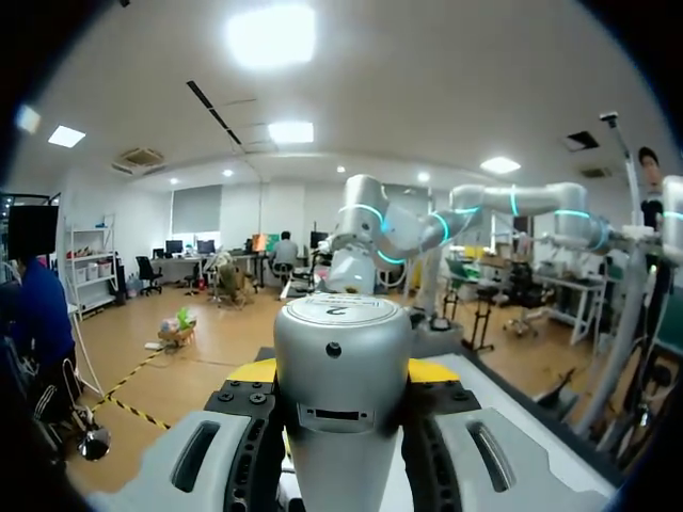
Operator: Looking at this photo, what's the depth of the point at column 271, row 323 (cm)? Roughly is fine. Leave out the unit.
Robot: 280
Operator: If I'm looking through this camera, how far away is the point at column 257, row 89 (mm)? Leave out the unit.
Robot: 1617
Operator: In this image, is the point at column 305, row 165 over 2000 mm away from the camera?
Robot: yes
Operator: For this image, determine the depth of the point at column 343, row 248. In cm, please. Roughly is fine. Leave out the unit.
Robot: 44
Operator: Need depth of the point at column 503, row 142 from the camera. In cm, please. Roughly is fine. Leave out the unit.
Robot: 239
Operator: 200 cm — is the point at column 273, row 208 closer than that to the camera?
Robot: no
